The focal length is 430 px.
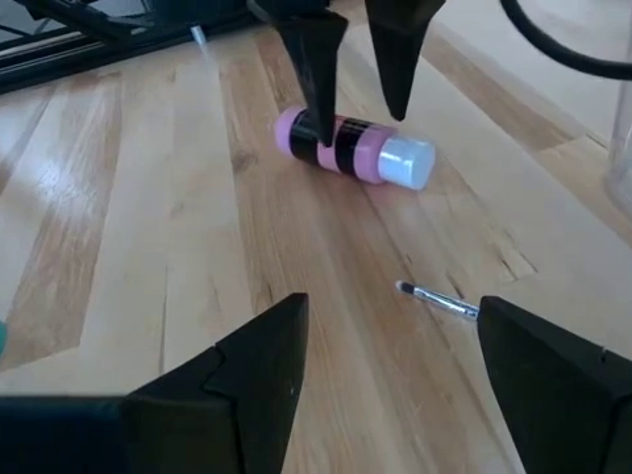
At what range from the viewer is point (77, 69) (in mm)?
506

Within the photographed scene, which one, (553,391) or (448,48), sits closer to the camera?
(553,391)

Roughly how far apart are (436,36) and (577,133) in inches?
7.44

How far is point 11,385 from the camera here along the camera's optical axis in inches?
8.37

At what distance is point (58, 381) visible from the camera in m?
0.207

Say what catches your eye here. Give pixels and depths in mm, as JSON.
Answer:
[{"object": "bottle", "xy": [353, 145], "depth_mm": 236}, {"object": "thin brush", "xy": [440, 303], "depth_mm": 185}]

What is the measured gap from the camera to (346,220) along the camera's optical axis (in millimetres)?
237

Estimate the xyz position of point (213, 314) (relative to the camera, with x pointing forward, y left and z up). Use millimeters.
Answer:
(213, 49, -37)

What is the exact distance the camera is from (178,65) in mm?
464

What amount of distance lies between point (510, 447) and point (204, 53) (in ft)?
1.532

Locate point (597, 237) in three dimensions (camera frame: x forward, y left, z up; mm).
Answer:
(189, -132, 0)

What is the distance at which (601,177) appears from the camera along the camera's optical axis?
214 millimetres

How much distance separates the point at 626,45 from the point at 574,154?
0.489ft

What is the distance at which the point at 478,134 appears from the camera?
0.265 m

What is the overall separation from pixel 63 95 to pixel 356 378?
455 mm

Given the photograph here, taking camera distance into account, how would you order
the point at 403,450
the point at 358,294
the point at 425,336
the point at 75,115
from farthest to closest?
1. the point at 75,115
2. the point at 358,294
3. the point at 425,336
4. the point at 403,450

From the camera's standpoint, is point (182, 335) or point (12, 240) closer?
point (182, 335)

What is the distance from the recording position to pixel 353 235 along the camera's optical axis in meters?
0.228
